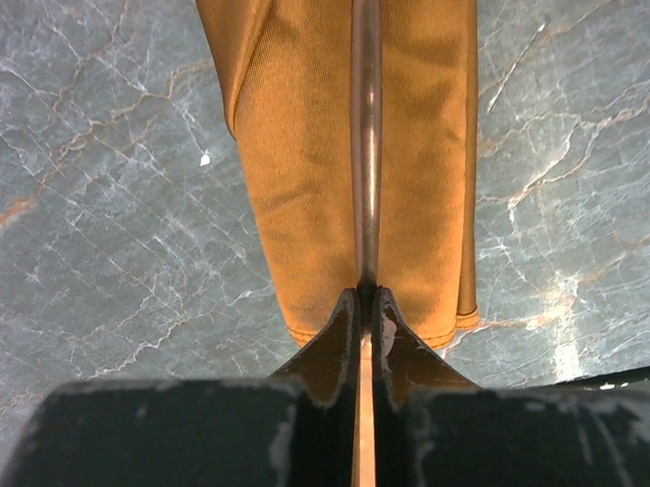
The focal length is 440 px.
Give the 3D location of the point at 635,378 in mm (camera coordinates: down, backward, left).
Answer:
(69, -206, -158)

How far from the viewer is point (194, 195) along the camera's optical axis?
7.30 inches

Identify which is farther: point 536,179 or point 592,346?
point 592,346

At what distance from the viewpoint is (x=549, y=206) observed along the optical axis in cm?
16.7

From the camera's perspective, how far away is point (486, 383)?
218mm

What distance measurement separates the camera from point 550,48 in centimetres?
14.0

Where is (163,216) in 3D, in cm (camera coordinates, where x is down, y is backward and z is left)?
(-1.1, -19.2, 6.7)

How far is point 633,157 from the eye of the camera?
0.153 m

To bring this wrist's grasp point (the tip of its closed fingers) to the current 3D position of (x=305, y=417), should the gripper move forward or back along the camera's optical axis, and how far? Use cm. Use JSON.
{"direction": "back", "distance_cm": 11.1}

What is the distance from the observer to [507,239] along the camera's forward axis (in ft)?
0.581

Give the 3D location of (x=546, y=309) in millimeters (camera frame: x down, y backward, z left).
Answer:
(31, -192, -102)

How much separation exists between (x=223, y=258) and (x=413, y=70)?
116 millimetres

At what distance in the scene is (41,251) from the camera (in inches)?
8.24

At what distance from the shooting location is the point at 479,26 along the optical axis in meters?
0.140

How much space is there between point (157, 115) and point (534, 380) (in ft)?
0.693

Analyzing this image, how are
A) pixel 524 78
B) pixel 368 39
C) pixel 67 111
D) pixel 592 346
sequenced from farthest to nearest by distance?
pixel 592 346 → pixel 67 111 → pixel 524 78 → pixel 368 39

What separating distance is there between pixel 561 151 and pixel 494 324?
0.085 metres

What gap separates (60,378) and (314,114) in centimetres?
21.1

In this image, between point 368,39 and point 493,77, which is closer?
point 368,39

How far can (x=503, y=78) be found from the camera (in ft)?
0.482

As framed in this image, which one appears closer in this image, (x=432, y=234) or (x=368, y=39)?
(x=368, y=39)

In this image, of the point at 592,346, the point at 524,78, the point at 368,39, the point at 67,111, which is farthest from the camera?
the point at 592,346

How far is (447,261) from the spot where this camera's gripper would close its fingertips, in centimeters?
3.1

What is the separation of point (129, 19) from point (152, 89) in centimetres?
2.3

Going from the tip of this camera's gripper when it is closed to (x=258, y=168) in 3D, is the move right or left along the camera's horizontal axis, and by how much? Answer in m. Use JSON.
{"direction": "left", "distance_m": 0.037}

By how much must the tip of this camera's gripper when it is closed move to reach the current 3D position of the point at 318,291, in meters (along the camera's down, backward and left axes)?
(0.000, -0.023, 0.017)

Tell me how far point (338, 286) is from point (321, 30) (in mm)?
88
